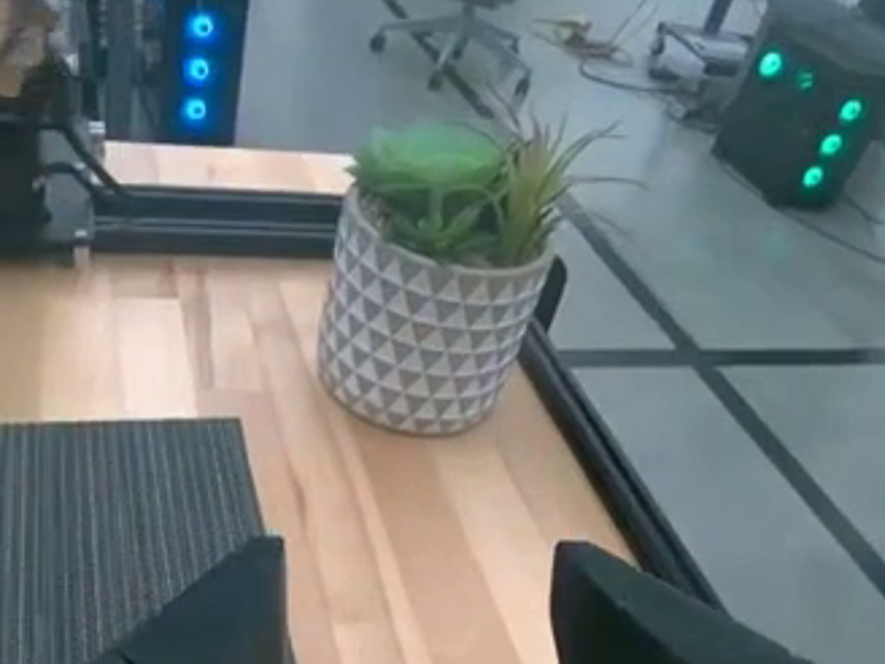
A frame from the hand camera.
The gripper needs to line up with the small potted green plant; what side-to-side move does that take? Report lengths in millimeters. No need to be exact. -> Right: 55 millimetres.
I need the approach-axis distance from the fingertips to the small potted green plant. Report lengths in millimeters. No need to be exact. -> 415 millimetres.
